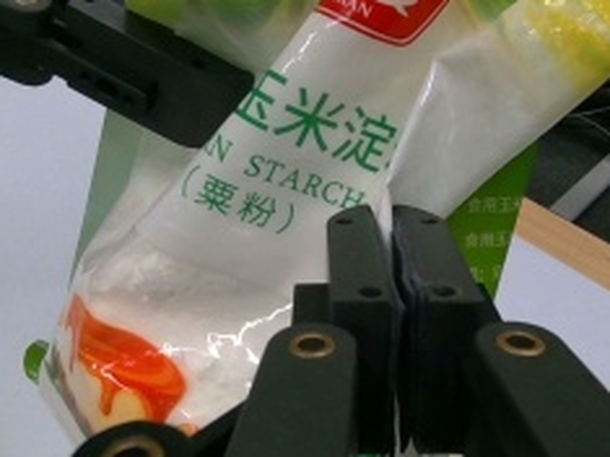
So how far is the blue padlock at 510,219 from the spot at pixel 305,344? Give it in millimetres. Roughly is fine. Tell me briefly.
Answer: I don't see any blue padlock in this image.
